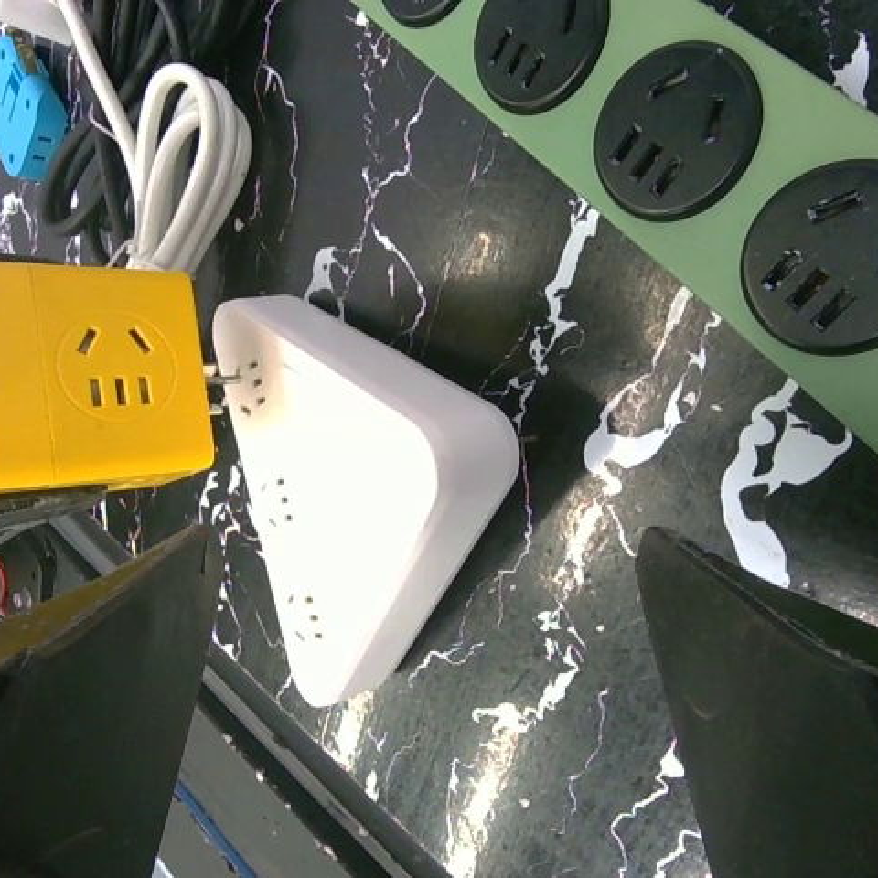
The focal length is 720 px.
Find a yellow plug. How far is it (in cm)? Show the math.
Position in the image: (77, 361)
Endpoints: (78, 268), (85, 484)
Span in the image = √((85 - 78)² + (484 - 268)²) = 216 px
True span ≈ 5.9 cm
Depth = focal length · true span / span in the image = 720 · 5.9 / 216 = 19.7 cm
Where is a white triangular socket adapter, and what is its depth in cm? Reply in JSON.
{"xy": [379, 467], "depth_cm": 20.0}
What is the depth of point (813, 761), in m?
0.079
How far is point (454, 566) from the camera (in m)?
0.217
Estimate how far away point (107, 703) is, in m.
0.097
